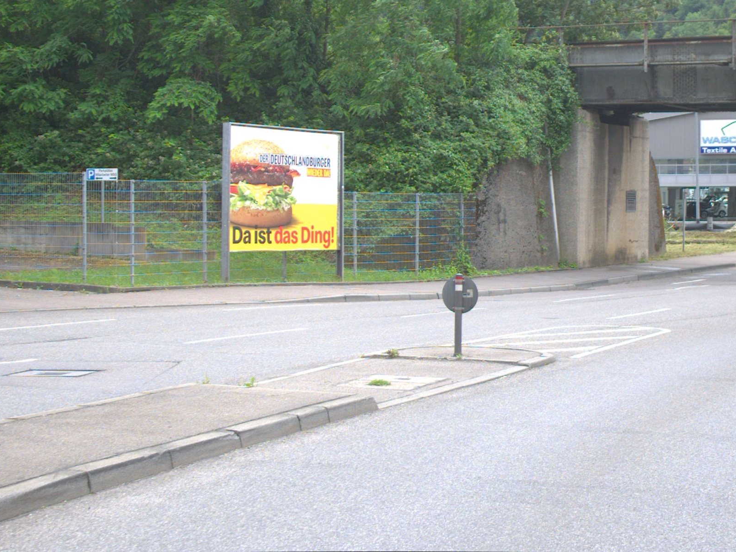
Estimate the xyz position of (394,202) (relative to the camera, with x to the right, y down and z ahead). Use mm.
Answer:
(665, -1825, 39318)

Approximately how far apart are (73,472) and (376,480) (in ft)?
6.27

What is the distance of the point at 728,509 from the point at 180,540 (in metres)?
3.26

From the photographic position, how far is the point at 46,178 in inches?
1624

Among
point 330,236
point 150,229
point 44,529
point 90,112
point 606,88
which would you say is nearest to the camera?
point 44,529

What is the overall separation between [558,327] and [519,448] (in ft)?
38.9

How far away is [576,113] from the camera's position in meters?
43.1

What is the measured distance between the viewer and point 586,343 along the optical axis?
2045cm

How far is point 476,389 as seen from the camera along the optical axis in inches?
589

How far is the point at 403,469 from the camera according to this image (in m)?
10.3

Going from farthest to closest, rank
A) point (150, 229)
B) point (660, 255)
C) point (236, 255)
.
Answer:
point (660, 255) > point (150, 229) > point (236, 255)

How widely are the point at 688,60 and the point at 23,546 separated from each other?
36.5 metres

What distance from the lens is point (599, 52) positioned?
4384 cm

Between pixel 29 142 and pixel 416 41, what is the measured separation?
10.6m

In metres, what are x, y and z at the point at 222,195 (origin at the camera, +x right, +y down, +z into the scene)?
(-3.67, -2.00, 39.67)

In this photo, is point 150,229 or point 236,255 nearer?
point 236,255

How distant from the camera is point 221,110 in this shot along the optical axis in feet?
131

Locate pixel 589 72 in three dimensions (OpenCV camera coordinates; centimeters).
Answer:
(617, -564, 4400)

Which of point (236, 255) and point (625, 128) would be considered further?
point (625, 128)

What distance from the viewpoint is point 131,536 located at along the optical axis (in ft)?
26.0

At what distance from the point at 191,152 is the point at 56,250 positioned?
4089 mm

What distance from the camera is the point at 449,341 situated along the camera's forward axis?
2071 centimetres

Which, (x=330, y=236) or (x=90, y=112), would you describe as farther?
(x=90, y=112)
